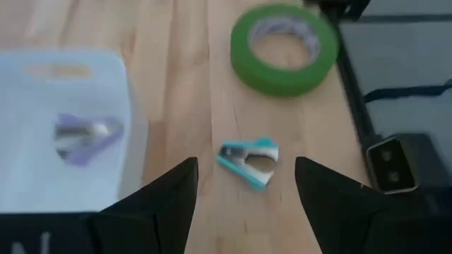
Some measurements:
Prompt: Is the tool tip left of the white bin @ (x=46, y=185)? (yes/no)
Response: no

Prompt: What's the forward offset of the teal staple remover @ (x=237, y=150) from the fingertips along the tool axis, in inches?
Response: Still 3.9 in.

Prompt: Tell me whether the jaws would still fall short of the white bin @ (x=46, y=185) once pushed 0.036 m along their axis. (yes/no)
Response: yes

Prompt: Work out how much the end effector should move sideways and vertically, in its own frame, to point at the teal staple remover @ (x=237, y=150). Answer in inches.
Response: Shift 0.1 in left and 1.5 in down.

